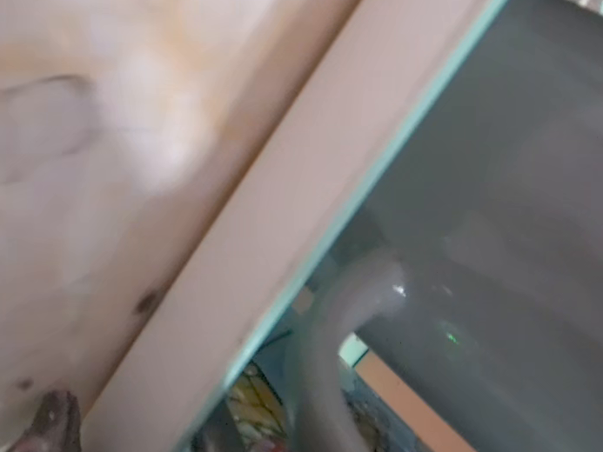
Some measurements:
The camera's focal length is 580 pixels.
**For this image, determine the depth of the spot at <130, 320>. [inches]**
3.8 inches.

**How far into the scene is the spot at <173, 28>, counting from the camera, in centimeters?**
About 6.1 centimeters.

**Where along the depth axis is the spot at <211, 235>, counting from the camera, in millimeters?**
Somewhere near 90 millimeters.

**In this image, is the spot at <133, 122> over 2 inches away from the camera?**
Yes.

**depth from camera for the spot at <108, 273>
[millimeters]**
83 millimeters from the camera.

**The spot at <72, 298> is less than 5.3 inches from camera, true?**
Yes.

